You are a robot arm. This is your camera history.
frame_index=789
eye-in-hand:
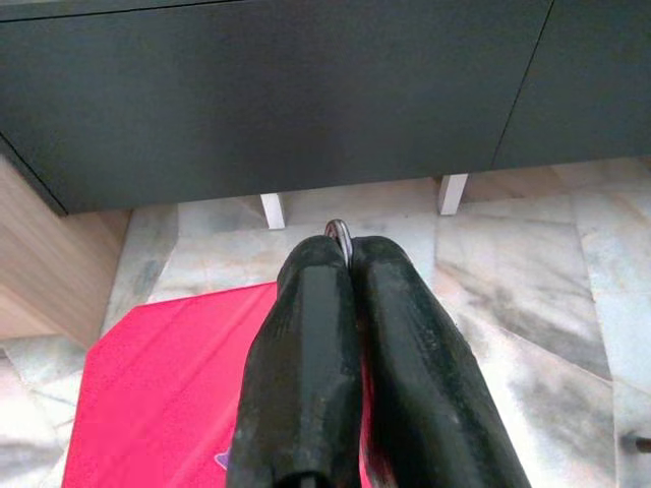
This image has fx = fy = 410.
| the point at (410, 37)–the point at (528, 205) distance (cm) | 59.3 |
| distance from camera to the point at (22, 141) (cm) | 59.6 |
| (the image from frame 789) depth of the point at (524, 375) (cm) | 73.3 |
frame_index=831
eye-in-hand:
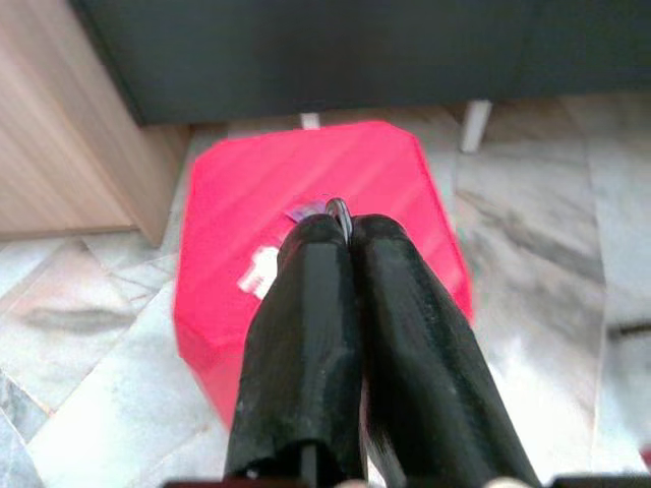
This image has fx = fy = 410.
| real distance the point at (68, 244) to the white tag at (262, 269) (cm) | 83.8 |
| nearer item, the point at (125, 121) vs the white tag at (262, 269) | white tag at (262, 269) |
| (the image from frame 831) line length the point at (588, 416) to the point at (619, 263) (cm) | 33.9 |
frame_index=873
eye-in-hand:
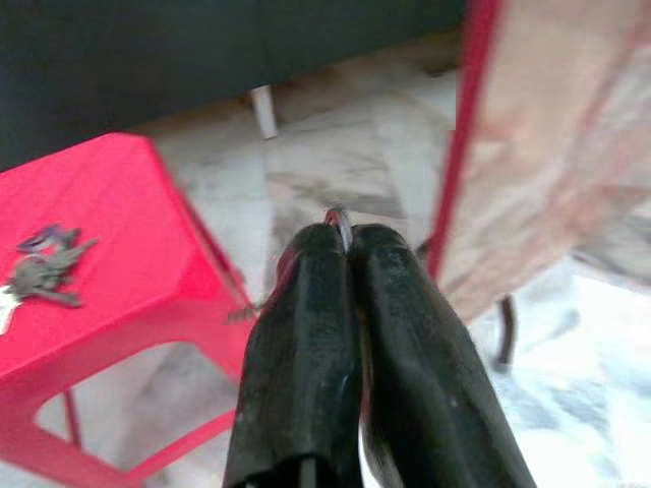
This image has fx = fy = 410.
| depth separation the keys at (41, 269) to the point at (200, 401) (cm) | 42.0 |
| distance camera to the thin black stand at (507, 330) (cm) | 68.4 |
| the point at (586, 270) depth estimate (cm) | 85.2 |
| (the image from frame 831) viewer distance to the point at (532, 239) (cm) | 89.3 |
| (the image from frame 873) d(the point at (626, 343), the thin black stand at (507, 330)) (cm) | 27.6 |
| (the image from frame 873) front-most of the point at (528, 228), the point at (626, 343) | point at (528, 228) |
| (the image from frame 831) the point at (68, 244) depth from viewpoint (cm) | 98.0 |
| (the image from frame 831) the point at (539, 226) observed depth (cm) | 91.0 |
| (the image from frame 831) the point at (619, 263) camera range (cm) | 84.2 |
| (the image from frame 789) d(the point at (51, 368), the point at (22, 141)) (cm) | 44.1 |
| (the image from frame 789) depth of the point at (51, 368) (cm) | 78.4 |
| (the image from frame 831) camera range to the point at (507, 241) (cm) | 89.5 |
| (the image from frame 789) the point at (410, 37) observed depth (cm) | 52.6 |
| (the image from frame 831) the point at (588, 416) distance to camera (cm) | 68.0 |
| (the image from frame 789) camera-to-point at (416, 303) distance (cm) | 6.5 |
